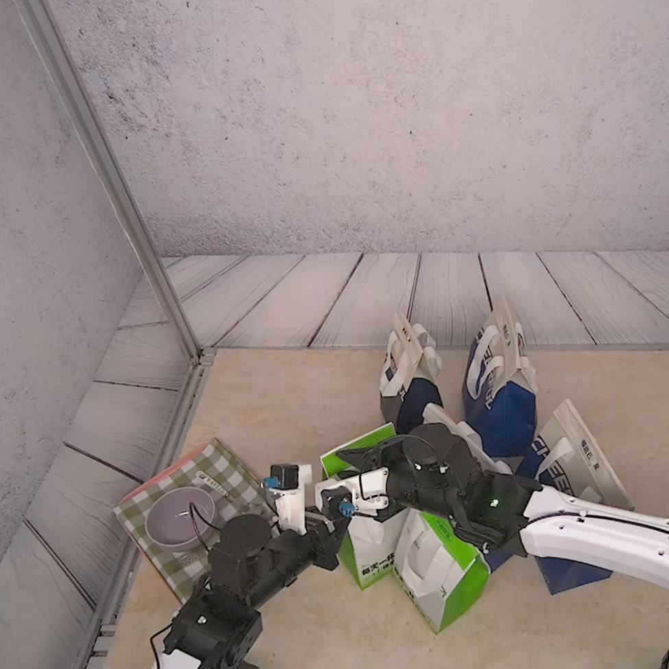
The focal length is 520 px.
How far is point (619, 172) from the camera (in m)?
0.952
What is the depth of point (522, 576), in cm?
88.5
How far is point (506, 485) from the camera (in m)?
0.586
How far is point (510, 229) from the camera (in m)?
1.043
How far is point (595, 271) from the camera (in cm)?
112.0
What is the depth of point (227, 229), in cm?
103.5
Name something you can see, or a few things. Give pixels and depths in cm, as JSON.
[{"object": "blue bag standing rear", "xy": [500, 406], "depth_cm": 94.7}, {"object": "green checkered cloth mat", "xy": [209, 468], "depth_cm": 102.3}, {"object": "red board under cloth", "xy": [210, 443], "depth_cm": 105.3}]
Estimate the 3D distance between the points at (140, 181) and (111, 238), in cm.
11.8
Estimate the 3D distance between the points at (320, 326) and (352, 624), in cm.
66.3
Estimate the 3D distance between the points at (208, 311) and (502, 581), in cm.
85.7
